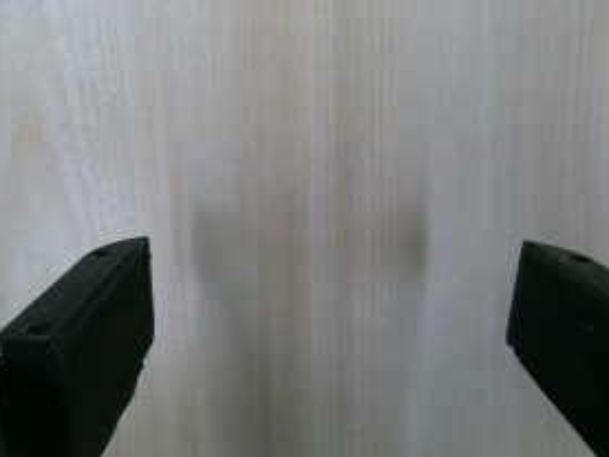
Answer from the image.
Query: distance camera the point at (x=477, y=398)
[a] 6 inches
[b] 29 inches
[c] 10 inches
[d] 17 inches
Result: a
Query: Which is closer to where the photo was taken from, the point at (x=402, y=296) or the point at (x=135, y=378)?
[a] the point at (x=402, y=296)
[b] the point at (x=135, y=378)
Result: b
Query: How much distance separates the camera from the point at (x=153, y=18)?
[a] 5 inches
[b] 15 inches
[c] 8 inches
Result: a
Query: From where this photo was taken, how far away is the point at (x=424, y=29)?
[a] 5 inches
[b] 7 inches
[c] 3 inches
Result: a
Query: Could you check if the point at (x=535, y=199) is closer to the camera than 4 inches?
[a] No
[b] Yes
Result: a
